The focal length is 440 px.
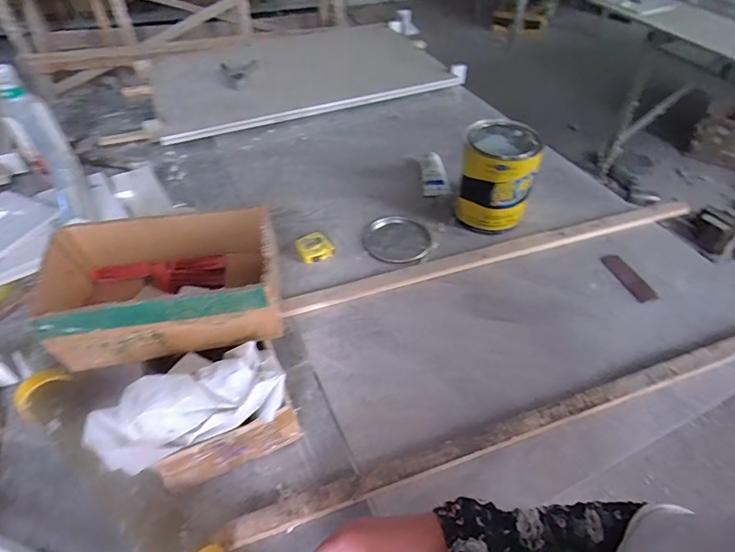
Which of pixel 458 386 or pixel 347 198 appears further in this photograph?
pixel 347 198

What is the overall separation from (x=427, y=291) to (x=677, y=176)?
2.200 metres

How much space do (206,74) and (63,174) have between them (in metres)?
0.595

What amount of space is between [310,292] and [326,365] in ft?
0.442

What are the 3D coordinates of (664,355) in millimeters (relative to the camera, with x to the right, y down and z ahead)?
(457, 122, 669)

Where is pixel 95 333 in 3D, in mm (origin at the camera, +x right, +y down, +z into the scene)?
(-310, 66, 497)

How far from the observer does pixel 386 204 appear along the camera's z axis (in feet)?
3.030

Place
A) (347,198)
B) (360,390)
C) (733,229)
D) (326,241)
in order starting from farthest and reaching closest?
(733,229), (347,198), (326,241), (360,390)

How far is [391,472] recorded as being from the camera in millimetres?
539

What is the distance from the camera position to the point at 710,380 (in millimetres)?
660

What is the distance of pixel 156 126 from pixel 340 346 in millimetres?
779

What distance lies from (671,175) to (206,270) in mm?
2539

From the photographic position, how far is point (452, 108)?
120.2 centimetres

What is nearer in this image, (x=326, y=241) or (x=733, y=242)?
(x=326, y=241)

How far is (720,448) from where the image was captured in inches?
54.77

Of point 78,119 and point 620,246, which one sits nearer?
point 620,246

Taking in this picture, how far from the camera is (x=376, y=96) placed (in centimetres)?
124.6

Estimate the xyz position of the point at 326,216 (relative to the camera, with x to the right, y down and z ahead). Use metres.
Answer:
(-0.086, -0.124, 0.908)

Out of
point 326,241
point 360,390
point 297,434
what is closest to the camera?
point 297,434

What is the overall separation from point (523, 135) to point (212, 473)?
756 millimetres

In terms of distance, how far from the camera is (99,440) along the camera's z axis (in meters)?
0.438

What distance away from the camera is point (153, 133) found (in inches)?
42.19

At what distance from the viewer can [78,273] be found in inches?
22.43
